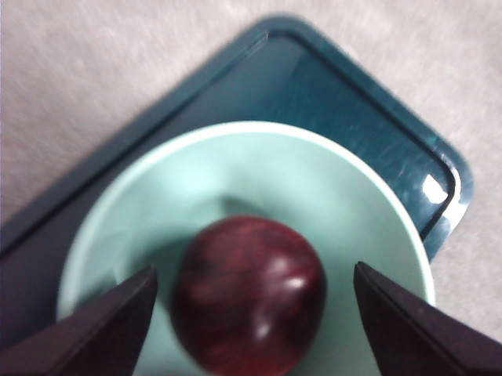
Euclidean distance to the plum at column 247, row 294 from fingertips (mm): 11
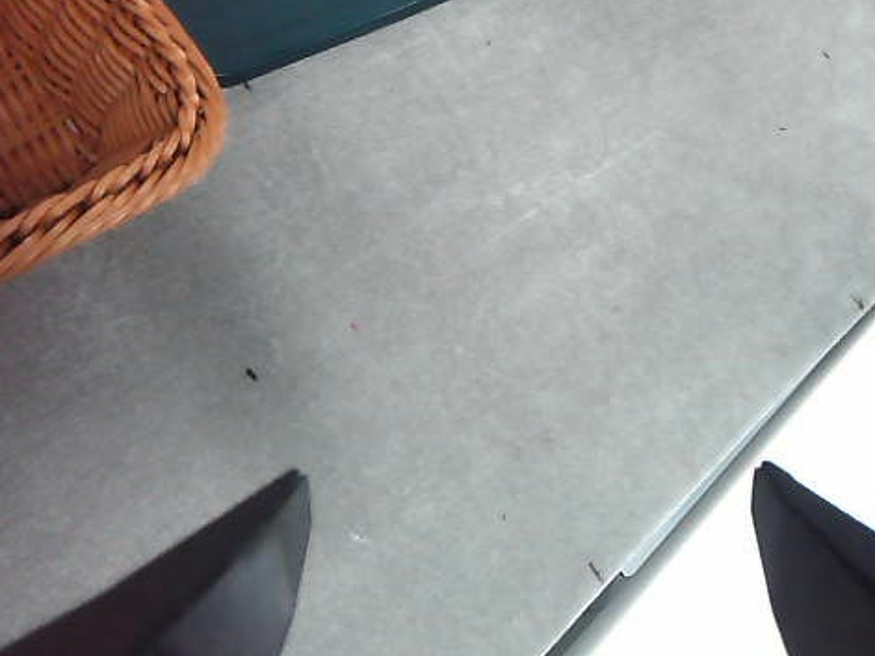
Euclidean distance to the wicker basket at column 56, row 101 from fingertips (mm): 271
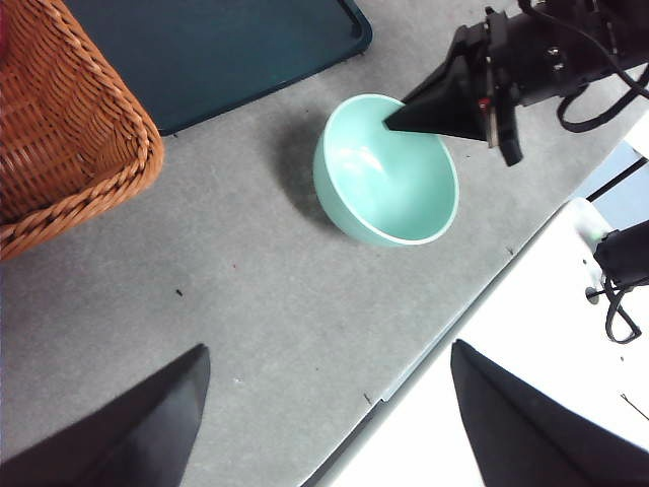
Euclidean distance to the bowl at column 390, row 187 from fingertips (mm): 296
